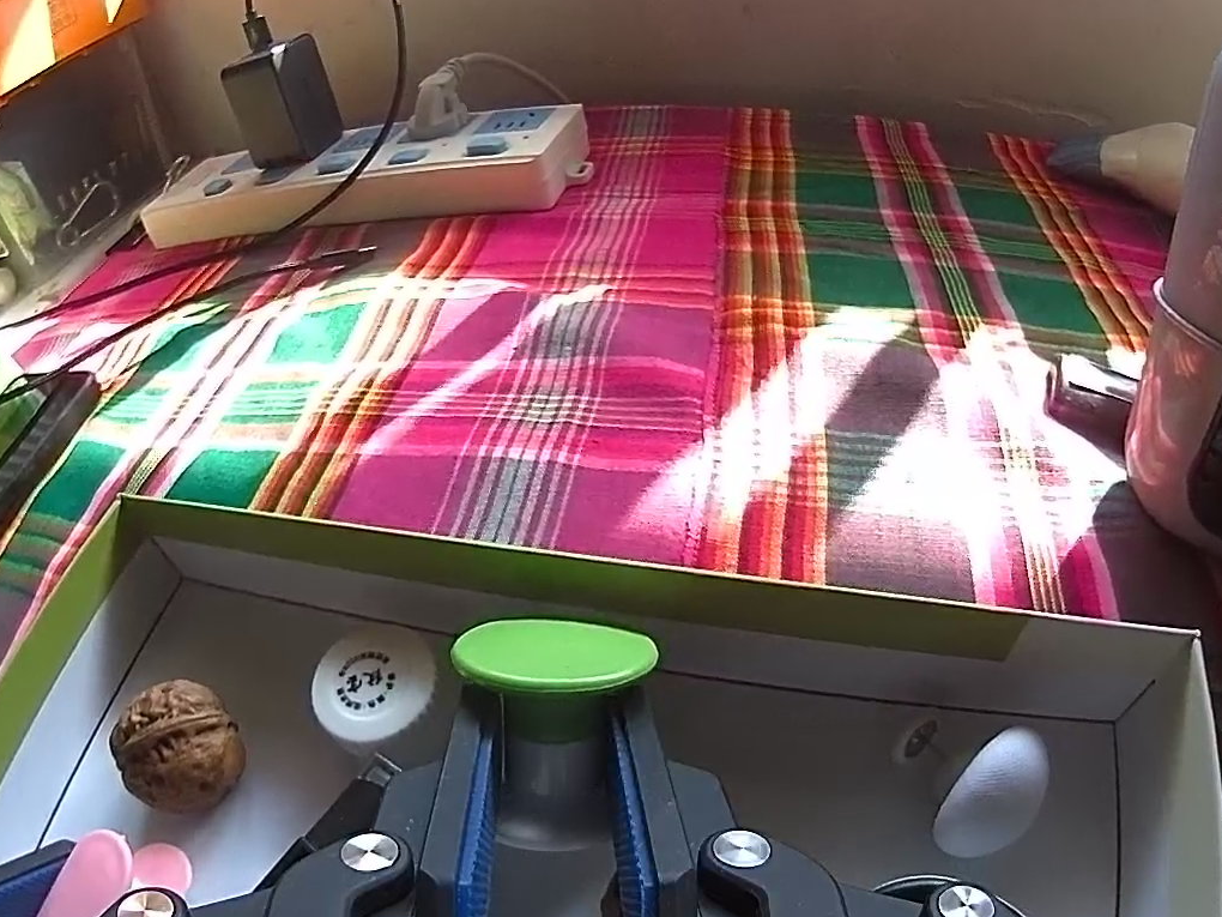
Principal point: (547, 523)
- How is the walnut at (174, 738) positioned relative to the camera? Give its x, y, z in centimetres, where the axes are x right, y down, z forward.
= [-7.6, 4.4, 13.3]
